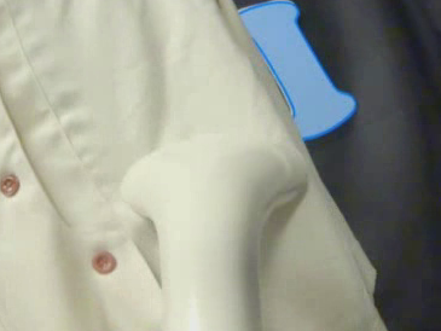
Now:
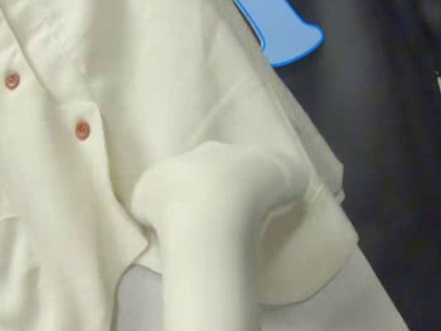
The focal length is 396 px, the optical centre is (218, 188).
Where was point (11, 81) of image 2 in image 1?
[3, 178]
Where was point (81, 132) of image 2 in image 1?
[88, 255]
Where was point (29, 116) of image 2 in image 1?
[24, 228]
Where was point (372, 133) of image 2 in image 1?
[398, 209]
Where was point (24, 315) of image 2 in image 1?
out of view
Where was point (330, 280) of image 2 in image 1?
out of view
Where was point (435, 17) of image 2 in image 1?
out of view
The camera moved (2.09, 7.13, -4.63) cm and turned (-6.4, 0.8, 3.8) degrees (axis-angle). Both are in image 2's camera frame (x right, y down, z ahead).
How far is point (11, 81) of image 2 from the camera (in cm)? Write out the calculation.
Same point in image 1: (3, 178)
Lens distortion: too large to triangulate
Depth by eye ≈ 26.5 cm
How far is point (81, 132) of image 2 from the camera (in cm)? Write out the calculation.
Same point in image 1: (88, 255)
Lens distortion: too large to triangulate
Depth by eye ≈ 26.9 cm
